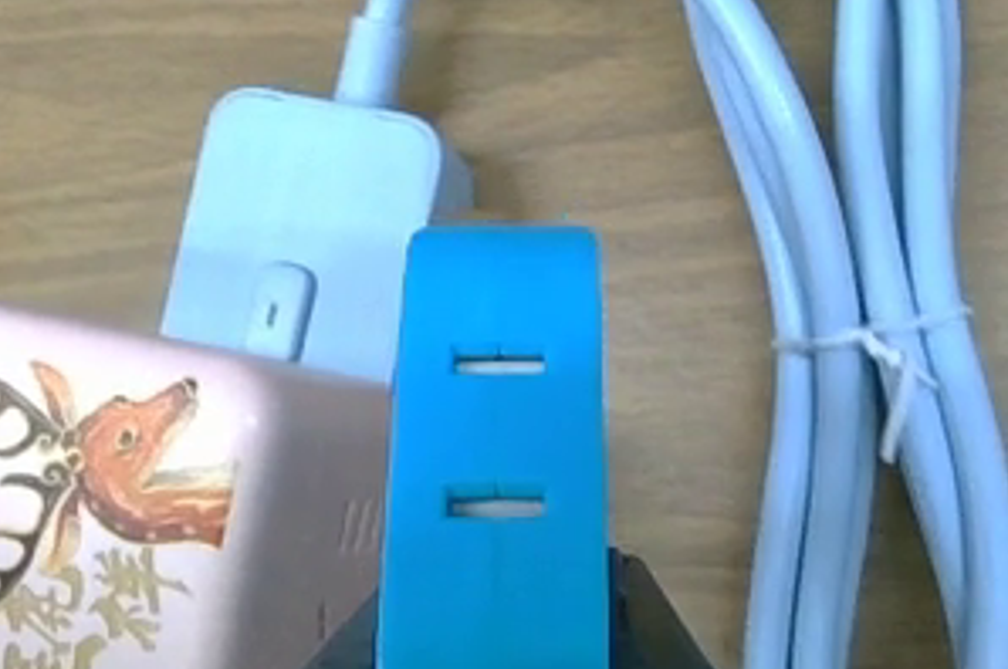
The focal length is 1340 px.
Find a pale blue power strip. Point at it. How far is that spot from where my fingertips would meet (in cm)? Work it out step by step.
Where the fingertips would meet: at (521, 591), depth ≈ 14.9 cm
Pale blue power strip: at (498, 603), depth ≈ 9.7 cm
Ahead = object depth - fingertip depth = 9.7 - 14.9 = -5.2 cm
Right of the fingertips ≈ 0.0 cm
Down from the fingertips ≈ -0.6 cm
Distance = √(ahead² + right² + down²) = √((-5.2)² + 0.0² + (-0.6)²) = 5.2 cm
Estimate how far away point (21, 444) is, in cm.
16.7
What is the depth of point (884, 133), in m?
0.207
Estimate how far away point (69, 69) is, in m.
0.272
